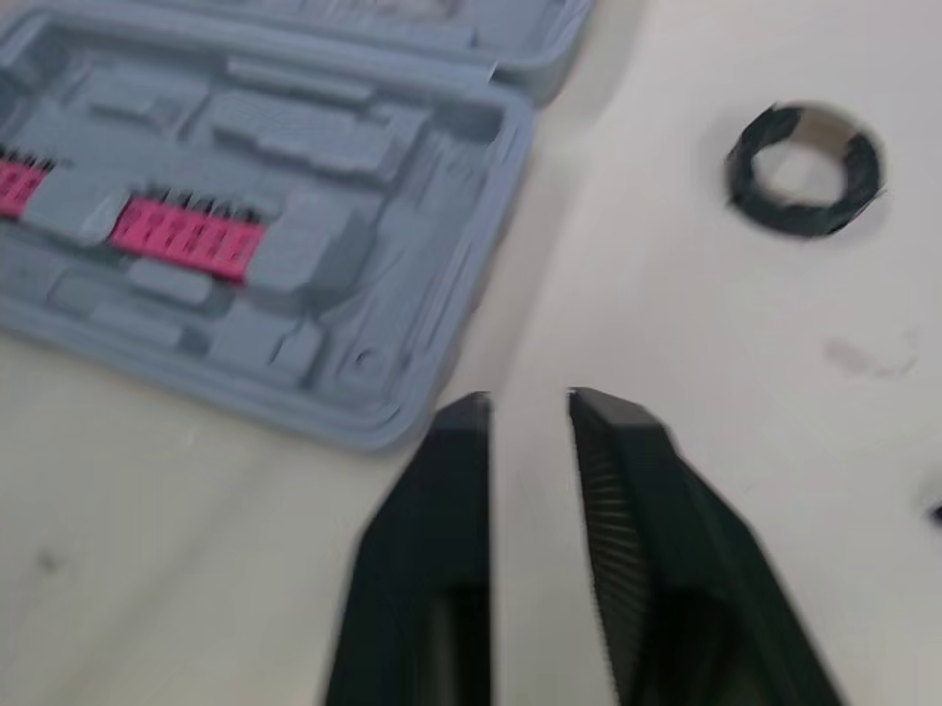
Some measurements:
What does the black tape roll measure across? No need to be exact. Say it as you would aloud.
Answer: four centimetres
How far away does the black tape roll sit from the point where this was shot? No need to be exact. Say it as you would aloud.
Answer: nineteen centimetres
Give me the range from the camera to the tool case. No need to be exact. Say it as you would aloud.
Answer: nineteen centimetres
